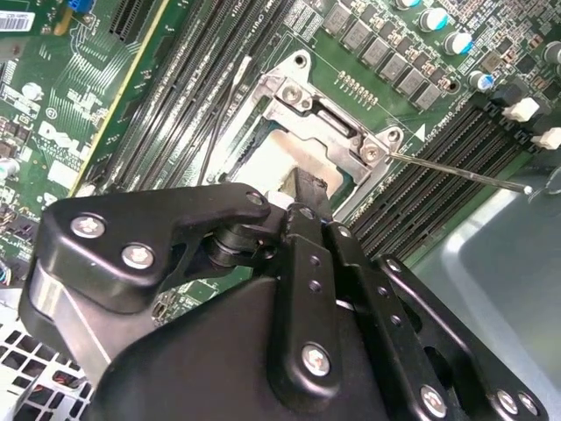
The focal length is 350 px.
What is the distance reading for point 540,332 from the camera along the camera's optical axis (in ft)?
0.43

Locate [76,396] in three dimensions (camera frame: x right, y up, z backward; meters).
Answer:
(-0.140, -0.130, -0.237)

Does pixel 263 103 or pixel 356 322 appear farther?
pixel 263 103

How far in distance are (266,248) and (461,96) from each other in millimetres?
118

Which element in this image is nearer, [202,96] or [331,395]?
[331,395]

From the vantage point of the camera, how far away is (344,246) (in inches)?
4.68

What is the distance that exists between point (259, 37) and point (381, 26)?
0.171 feet

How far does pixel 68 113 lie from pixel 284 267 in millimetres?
143

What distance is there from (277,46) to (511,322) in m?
0.15

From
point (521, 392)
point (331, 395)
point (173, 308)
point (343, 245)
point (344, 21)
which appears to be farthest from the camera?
point (173, 308)

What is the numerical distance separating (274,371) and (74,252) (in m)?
0.04

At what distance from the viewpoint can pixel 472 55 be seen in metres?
0.15

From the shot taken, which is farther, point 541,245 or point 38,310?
point 541,245

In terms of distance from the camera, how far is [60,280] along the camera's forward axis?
2.60 inches

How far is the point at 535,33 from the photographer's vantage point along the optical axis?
147 millimetres

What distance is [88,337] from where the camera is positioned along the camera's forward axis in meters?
0.06

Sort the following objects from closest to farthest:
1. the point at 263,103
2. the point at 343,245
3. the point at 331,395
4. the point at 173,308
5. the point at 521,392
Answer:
the point at 331,395 → the point at 521,392 → the point at 343,245 → the point at 263,103 → the point at 173,308

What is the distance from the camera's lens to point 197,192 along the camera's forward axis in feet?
0.33

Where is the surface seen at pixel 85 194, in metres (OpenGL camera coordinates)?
(-0.092, 0.007, -0.163)

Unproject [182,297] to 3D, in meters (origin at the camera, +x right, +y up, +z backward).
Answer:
(-0.061, -0.056, -0.218)

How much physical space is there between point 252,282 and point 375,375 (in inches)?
1.35

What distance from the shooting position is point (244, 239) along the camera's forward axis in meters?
0.11

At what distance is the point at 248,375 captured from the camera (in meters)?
0.06
